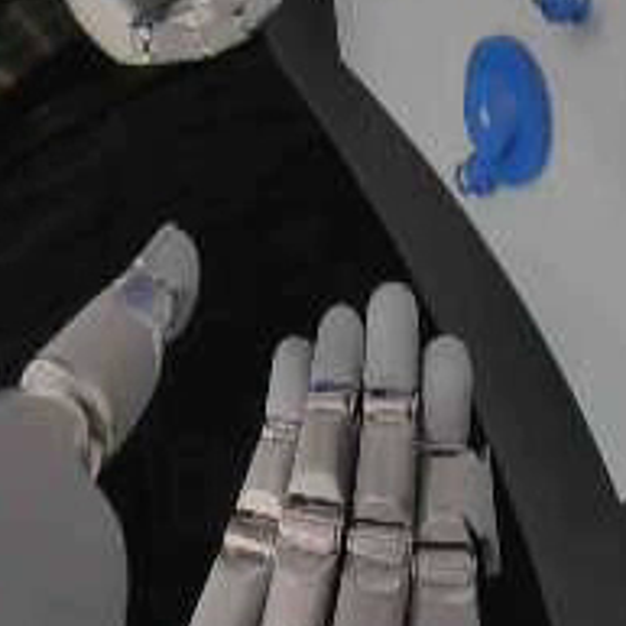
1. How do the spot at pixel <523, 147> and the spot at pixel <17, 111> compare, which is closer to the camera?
In this photo, of the spot at pixel <523, 147> and the spot at pixel <17, 111>, the one closer to the camera is the spot at pixel <523, 147>.
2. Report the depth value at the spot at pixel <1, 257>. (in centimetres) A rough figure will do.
In this image, the depth of the spot at pixel <1, 257> is roughly 94cm.
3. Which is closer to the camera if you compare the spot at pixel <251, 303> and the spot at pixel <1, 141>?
Depth-wise, of the spot at pixel <251, 303> and the spot at pixel <1, 141>, the nearer is the spot at pixel <251, 303>.
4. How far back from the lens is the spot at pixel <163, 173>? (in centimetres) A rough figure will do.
From the lens, the spot at pixel <163, 173> is about 93cm away.
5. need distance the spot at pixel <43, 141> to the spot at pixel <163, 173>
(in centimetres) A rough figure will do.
Between the spot at pixel <43, 141> and the spot at pixel <163, 173>, the distance is 47cm.
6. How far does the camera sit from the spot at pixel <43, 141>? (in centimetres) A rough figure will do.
From the lens, the spot at pixel <43, 141> is about 108cm away.
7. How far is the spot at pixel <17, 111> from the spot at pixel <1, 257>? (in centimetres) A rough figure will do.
From the spot at pixel <17, 111> to the spot at pixel <1, 257> it is 35cm.
